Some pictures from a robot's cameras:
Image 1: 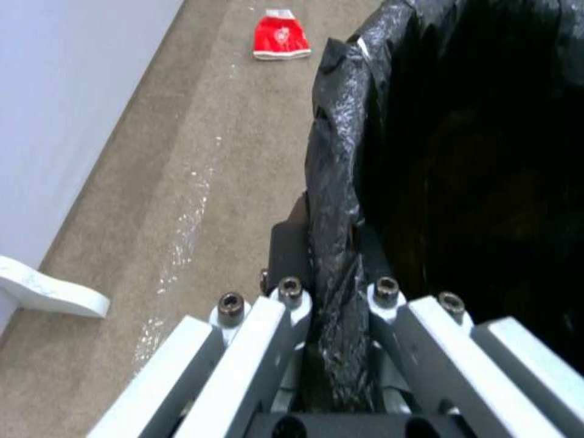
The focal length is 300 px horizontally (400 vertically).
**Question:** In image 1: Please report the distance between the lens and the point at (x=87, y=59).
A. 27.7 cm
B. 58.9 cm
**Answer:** B.

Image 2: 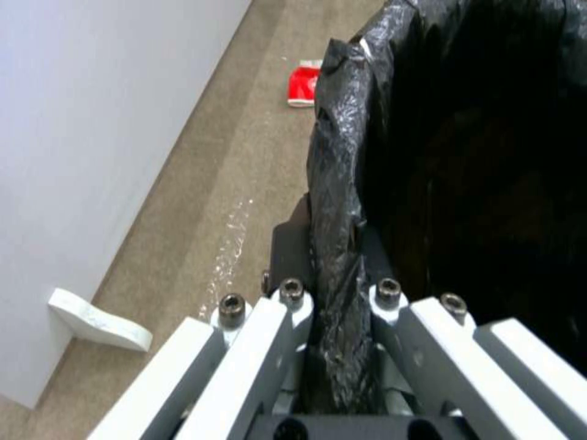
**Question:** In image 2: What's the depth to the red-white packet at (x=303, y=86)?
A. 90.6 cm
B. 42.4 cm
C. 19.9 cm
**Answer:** A.

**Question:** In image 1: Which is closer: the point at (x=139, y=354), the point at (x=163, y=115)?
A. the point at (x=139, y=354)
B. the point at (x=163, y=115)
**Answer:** A.

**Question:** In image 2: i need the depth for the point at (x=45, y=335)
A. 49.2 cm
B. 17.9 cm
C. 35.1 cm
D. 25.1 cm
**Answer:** A.

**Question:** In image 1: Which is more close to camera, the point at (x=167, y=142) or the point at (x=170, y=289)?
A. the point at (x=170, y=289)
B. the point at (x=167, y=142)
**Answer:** A.

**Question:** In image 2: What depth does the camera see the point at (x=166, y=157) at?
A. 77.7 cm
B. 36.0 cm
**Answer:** A.

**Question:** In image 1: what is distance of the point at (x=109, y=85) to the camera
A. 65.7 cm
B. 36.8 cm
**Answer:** A.

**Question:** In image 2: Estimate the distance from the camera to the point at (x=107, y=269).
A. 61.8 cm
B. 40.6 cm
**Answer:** A.

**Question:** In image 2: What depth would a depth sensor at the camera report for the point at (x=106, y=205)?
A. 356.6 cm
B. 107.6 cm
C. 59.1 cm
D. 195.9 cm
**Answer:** C.

